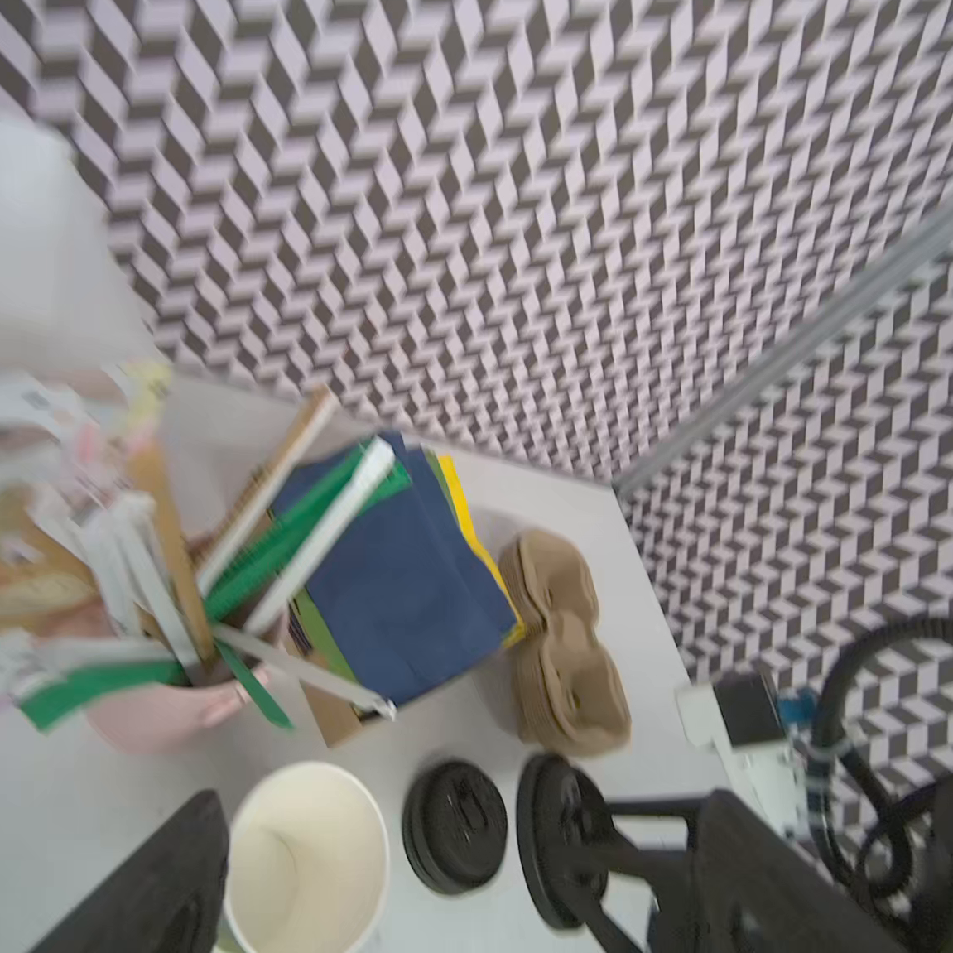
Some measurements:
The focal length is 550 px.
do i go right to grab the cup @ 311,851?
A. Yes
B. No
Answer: B
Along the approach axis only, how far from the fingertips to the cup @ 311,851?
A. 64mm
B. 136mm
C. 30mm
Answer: B
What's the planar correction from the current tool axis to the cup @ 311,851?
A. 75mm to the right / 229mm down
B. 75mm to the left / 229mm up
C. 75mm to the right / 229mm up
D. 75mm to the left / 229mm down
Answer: D
